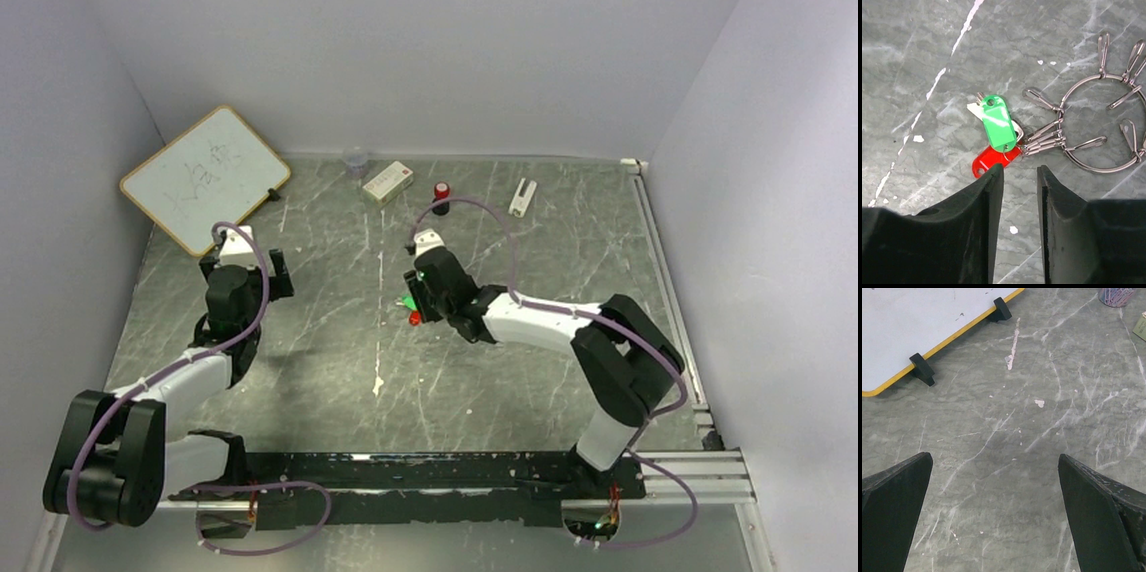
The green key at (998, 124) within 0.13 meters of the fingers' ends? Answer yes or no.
Yes.

